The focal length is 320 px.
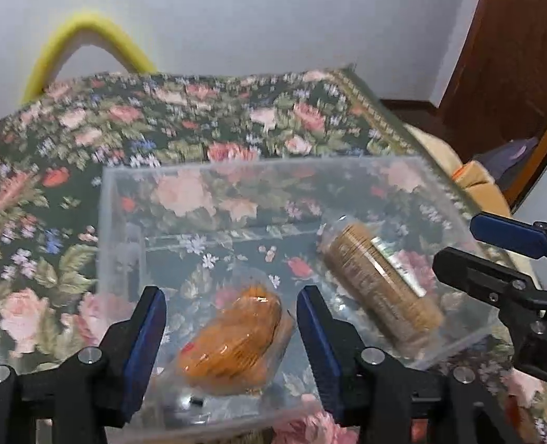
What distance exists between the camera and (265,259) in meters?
0.252

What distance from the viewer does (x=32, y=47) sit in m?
0.799

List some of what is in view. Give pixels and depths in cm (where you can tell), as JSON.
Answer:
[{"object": "clear plastic bin", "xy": [259, 168]}, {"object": "orange snack bag", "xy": [238, 350], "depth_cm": 15.1}, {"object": "biscuit roll", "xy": [382, 293], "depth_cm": 22.2}]

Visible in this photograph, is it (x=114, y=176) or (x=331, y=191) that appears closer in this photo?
(x=114, y=176)

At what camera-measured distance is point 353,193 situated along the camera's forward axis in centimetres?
26.9

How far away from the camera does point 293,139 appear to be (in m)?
0.410

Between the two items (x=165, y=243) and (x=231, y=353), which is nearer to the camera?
(x=231, y=353)

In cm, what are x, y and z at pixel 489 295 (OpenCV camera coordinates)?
(9.7, 3.3, 11.7)

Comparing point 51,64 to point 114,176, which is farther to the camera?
point 51,64

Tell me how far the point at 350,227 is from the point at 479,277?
12.3 centimetres

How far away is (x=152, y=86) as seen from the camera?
48.3 centimetres

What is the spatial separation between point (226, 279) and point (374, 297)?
0.111 m

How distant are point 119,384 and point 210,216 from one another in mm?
183

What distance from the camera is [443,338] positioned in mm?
235

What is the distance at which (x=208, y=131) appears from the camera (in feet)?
1.301

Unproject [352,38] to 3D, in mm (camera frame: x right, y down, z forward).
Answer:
(423, -915, 1405)

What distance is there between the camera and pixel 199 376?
0.148m

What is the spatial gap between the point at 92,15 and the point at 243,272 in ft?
3.803
